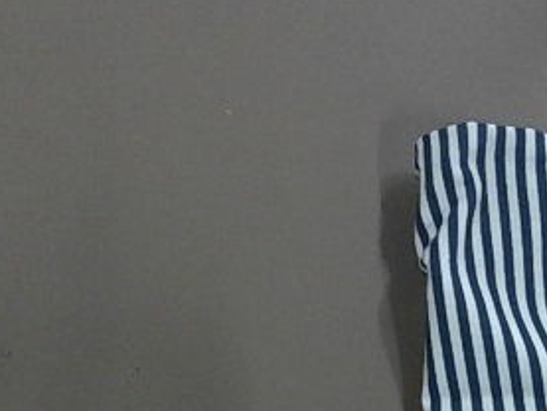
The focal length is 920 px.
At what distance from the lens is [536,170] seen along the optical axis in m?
0.30

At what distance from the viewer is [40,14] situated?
1.045ft

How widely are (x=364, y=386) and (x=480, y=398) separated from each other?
0.04 m

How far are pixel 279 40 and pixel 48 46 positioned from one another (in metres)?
0.08

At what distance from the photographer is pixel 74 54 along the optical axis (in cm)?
31.4

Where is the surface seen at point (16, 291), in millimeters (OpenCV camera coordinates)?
(-77, 26, 282)

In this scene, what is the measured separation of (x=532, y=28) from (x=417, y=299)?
0.376ft

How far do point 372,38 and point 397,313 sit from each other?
100mm

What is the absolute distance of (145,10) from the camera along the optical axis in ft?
1.06

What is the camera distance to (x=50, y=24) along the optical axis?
31.7cm

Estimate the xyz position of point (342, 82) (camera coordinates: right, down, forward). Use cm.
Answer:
(2.4, -4.3, 32.0)

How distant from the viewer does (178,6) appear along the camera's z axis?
325mm

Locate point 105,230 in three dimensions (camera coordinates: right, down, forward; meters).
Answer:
(-0.052, 0.008, 0.292)

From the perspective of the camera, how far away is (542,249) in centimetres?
29.0

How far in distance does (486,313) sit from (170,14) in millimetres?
147

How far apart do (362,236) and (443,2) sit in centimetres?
9.7

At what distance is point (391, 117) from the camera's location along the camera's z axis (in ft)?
1.04

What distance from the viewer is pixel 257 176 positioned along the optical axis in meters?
0.30
